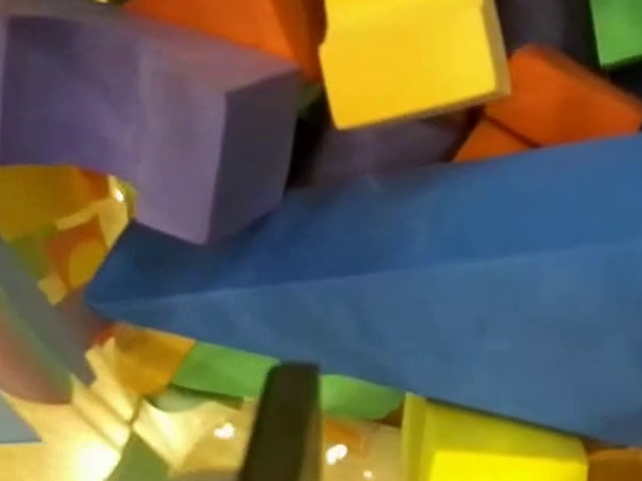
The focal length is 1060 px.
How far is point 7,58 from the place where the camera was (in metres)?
0.256

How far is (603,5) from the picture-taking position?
258 mm

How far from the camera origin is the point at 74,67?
0.256m

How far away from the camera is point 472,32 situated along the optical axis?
22.7cm

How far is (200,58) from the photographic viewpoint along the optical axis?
251 millimetres

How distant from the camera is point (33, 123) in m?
0.263

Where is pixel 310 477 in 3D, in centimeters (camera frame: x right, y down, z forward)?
(-0.1, 3.0, 13.4)

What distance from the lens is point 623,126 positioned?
0.253 meters

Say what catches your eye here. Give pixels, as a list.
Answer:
- wedge-shaped blue block [418,269]

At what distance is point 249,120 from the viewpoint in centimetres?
24.8

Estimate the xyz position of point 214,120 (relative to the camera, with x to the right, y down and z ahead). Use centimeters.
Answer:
(-2.3, -2.7, 24.2)
